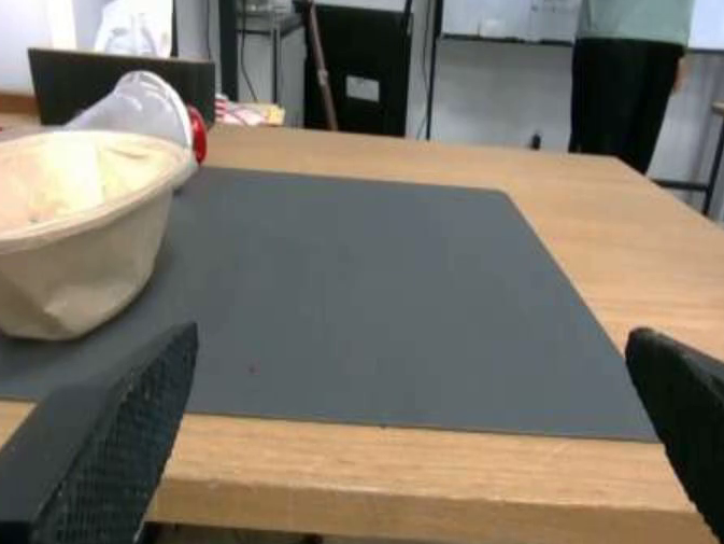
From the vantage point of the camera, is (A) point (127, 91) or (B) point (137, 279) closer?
(B) point (137, 279)

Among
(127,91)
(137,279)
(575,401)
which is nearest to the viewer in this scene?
(575,401)

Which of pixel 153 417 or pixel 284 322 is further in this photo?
pixel 284 322

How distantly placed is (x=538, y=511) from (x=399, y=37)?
8.424ft

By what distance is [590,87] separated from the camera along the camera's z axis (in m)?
1.722

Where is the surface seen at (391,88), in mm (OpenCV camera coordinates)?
(146, -691, 2700)

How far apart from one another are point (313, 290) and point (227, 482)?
0.518 ft

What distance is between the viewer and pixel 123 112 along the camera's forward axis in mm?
451

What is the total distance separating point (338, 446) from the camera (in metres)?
0.234

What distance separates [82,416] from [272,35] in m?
1.781

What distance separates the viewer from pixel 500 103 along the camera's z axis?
9.317 ft

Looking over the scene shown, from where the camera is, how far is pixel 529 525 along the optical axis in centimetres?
21.3

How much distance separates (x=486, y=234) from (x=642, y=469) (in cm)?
25.9

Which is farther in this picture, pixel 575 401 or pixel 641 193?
pixel 641 193

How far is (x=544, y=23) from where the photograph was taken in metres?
2.444

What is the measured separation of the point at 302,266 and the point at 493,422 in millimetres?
187

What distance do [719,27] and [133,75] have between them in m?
2.865

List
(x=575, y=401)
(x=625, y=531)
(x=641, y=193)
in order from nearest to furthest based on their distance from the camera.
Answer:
(x=625, y=531)
(x=575, y=401)
(x=641, y=193)

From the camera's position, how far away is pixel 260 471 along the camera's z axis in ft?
0.718

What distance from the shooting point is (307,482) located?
8.45 inches

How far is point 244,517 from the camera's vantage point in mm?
216

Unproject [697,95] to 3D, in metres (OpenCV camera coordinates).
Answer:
(1.812, -0.712, 2.836)

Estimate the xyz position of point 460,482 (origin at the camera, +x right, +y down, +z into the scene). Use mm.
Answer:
(42, 67, 219)
